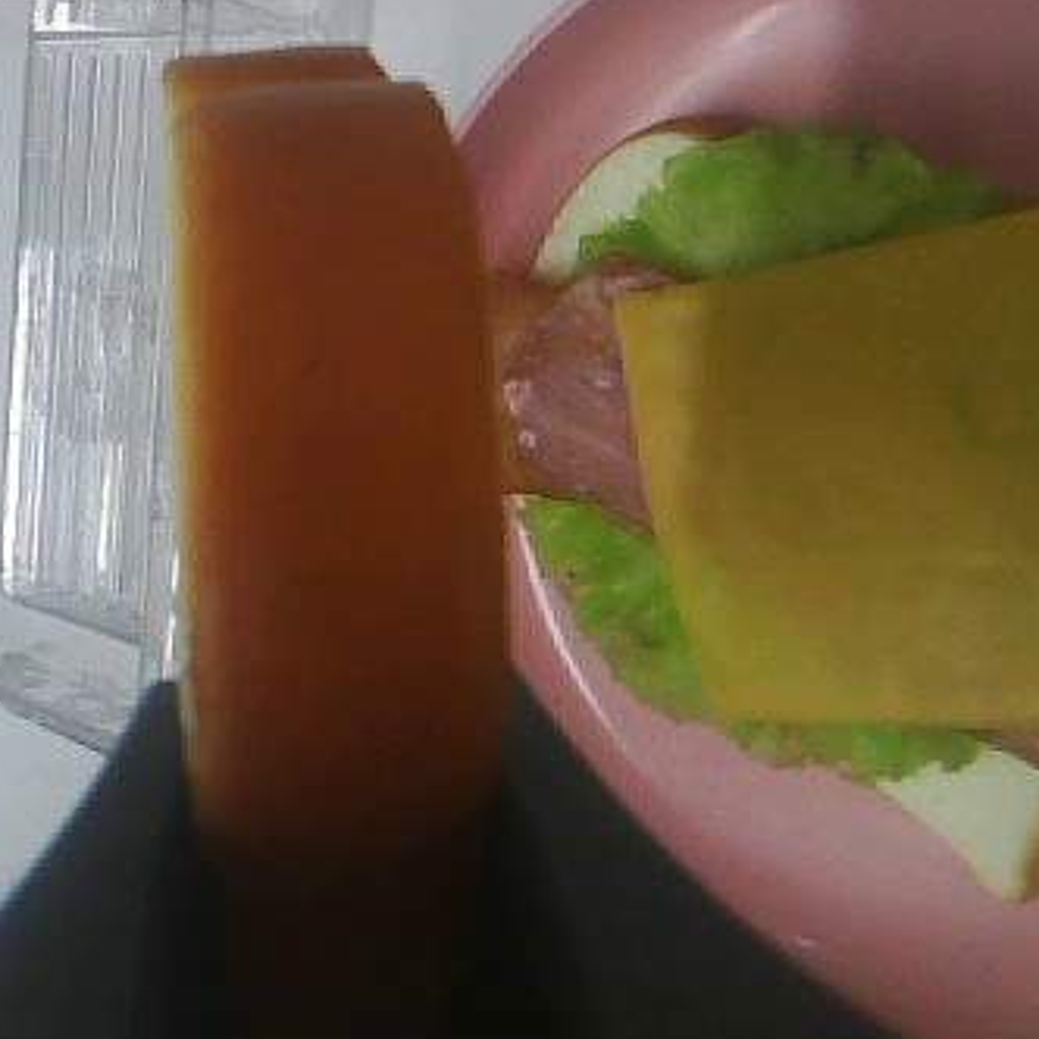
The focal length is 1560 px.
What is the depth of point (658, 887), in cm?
8.5
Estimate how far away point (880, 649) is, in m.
0.258
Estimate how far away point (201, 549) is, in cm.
8.7
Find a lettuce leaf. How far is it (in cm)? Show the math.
Pixel: (762, 198)
Edges: (766, 125), (794, 257)
Size in pixels = √((794 − 766)² + (257 − 125)²) = 135 px
Real size ≈ 2.5 cm
Distance from the camera = focal length × real size ÷ size in pixels = 1560 × 2.5 ÷ 135 = 28.9 cm
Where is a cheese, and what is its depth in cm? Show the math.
Pixel: (921, 521)
Edges: (864, 248), (966, 723)
Size in pixels = √((966 − 864)² + (723 − 248)²) = 486 px
Real size ≈ 7.8 cm
Distance from the camera = focal length × real size ÷ size in pixels = 1560 × 7.8 ÷ 486 = 25.0 cm
